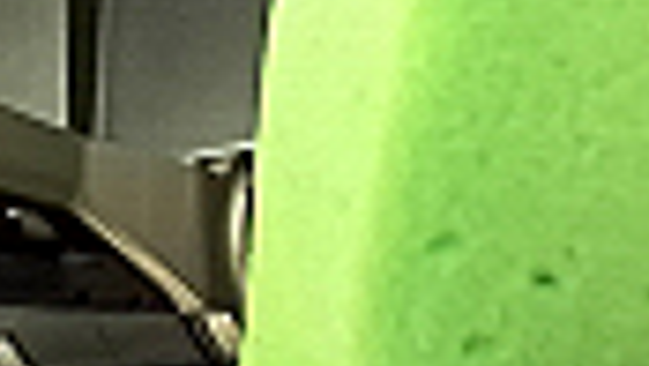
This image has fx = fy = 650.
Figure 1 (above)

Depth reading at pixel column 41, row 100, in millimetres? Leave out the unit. 529
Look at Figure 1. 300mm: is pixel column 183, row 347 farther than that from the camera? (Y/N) Y
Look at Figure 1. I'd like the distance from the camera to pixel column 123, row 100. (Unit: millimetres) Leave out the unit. 539
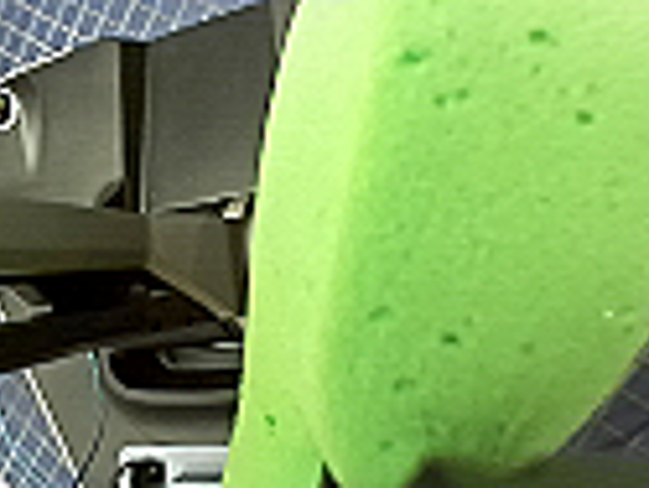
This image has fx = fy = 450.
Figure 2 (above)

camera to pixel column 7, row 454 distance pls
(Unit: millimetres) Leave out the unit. 892
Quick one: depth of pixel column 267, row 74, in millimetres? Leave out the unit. 504
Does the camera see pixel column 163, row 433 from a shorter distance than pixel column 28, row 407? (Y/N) Y
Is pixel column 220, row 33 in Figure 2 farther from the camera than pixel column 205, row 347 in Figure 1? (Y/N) Y
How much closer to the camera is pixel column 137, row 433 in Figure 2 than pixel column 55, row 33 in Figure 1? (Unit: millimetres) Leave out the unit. 87
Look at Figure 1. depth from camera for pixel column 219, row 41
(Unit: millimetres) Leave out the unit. 516
